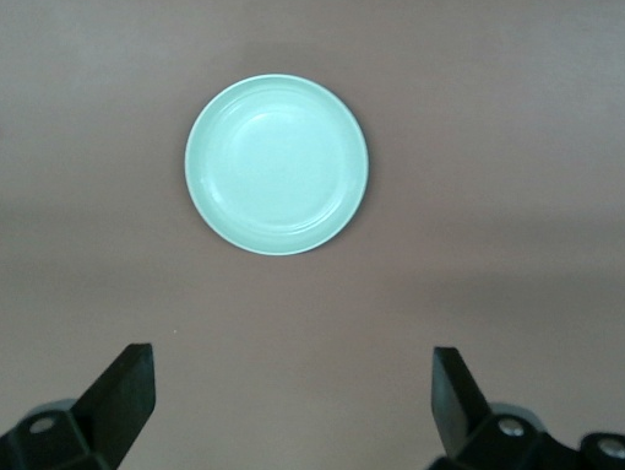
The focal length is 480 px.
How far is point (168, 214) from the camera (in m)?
0.552
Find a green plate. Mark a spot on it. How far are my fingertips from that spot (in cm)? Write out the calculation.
Where the fingertips would meet: at (297, 357), depth ~ 16.4 cm
Green plate: at (275, 155), depth ~ 53.4 cm
Forward = object depth - fingertip depth = 53.4 - 16.4 = 37.0 cm
Right of the fingertips ~ -5.0 cm
Down from the fingertips ~ -9.3 cm
Straight-line distance = sqrt(forward**2 + right**2 + down**2) = sqrt(37.0**2 + (-5.0)**2 + (-9.3)**2) = 38.5 cm
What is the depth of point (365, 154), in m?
0.510
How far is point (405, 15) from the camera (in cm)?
51.3
